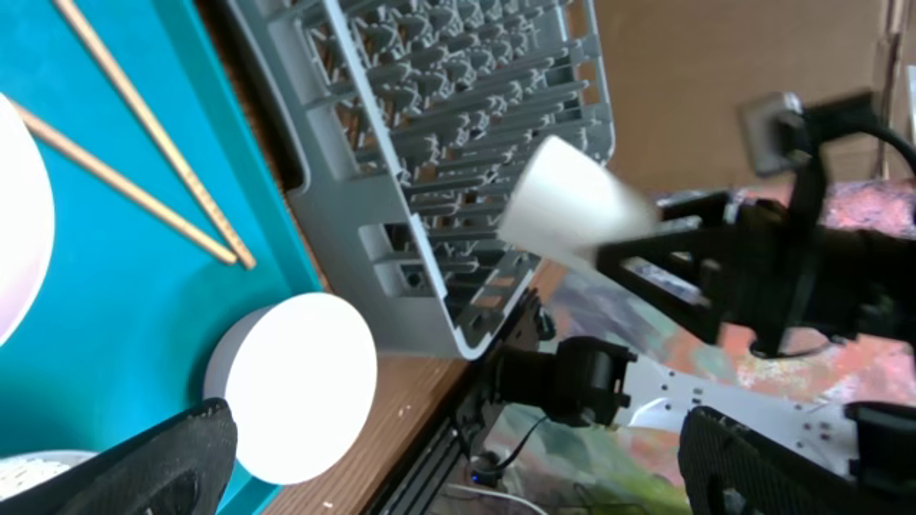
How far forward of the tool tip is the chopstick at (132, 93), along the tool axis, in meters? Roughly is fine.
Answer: Approximately 0.20 m.
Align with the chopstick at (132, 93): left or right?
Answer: I'm going with left.
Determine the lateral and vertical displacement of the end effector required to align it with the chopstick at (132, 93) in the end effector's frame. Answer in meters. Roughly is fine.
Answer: You'd move 0.18 m to the left and 0.04 m up.
